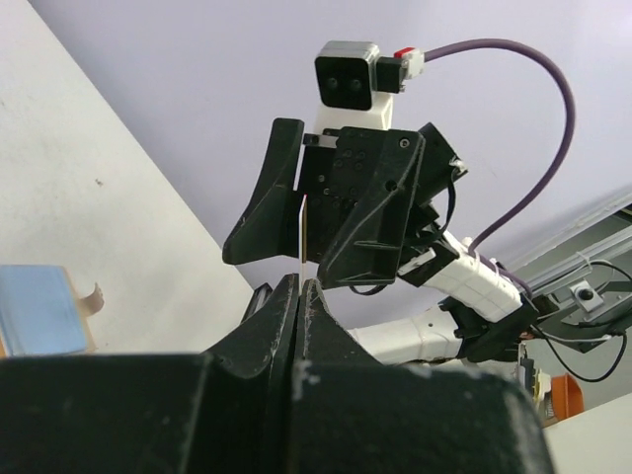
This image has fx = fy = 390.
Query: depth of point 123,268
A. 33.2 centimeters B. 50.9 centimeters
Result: B
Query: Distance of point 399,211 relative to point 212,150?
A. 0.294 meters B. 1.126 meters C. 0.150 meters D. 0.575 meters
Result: D
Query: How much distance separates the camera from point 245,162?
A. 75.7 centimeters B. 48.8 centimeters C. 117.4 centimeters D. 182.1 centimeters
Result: A
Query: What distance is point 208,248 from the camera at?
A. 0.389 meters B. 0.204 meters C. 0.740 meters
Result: C
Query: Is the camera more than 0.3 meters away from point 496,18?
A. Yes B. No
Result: A
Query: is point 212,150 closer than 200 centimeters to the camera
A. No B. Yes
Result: B
